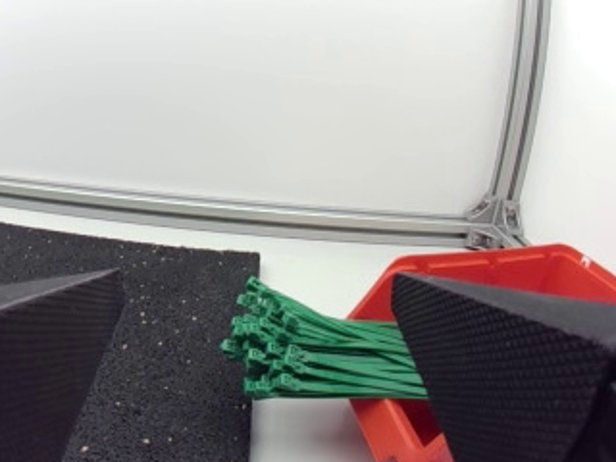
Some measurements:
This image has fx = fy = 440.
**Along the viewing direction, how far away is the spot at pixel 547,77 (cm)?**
53.6 centimetres.

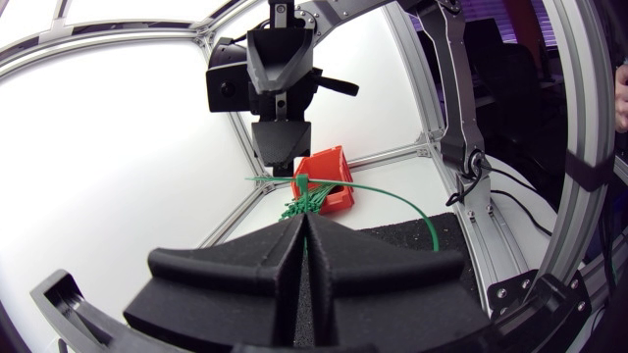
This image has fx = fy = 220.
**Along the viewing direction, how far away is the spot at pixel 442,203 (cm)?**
43.5 centimetres.

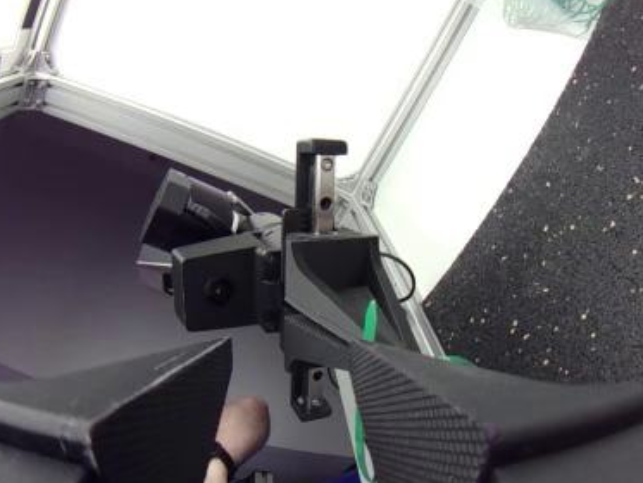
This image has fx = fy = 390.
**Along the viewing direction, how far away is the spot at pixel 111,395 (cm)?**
5.8 centimetres.

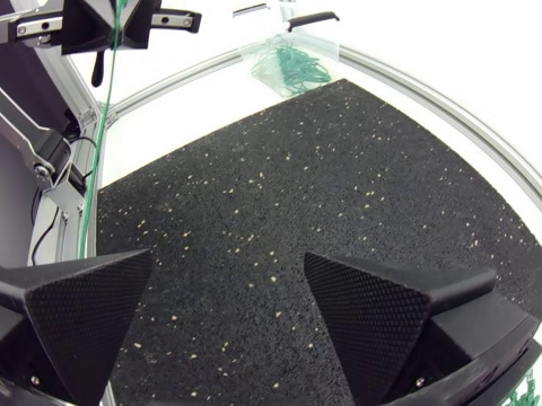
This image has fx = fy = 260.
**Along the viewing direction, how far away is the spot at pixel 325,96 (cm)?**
48.8 centimetres.

